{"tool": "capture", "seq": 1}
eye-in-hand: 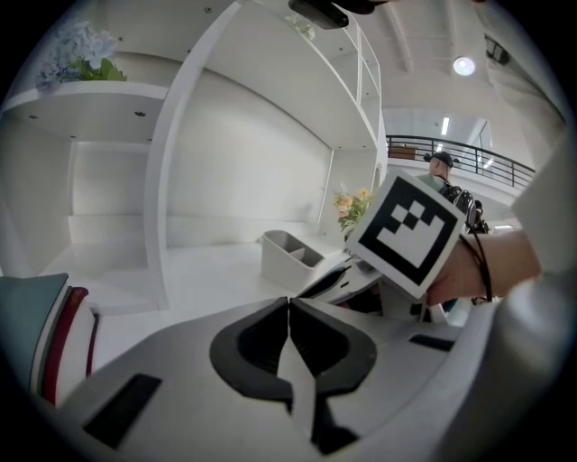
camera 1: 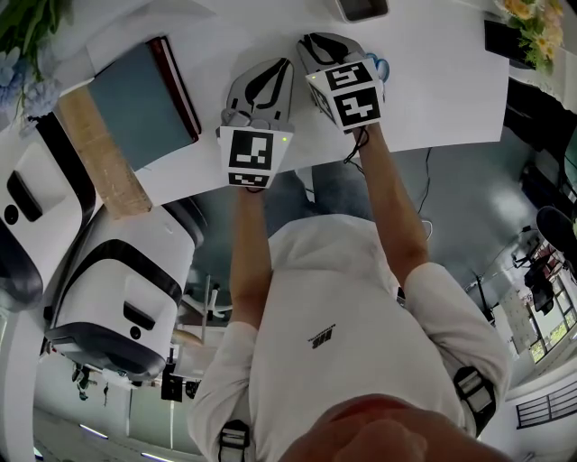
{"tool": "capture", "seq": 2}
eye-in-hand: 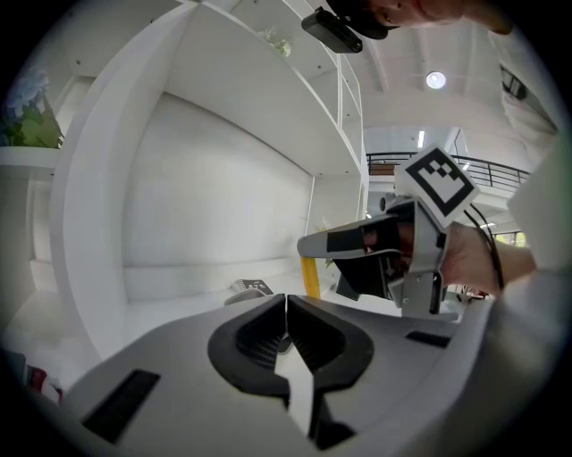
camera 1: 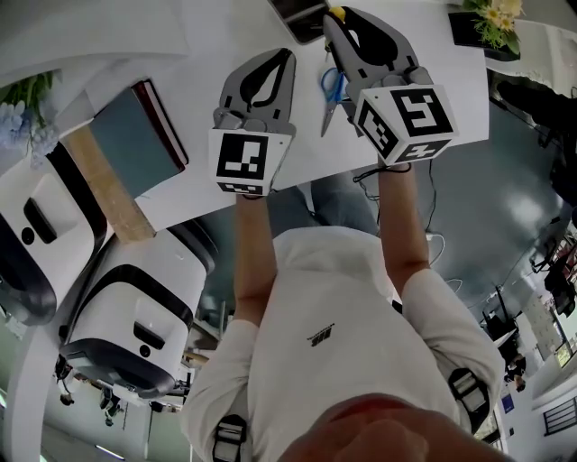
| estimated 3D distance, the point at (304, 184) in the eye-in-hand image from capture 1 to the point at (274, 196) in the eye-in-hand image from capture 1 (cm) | 18.2 |
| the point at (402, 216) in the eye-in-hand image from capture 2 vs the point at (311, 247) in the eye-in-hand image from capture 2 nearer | point at (402, 216) in the eye-in-hand image from capture 2 |
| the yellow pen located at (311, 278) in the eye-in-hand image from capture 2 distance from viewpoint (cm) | 15.4 |
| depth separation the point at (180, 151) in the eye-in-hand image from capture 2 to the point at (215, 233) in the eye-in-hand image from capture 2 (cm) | 11.0 |
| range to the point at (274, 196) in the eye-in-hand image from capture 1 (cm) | 51.9 |
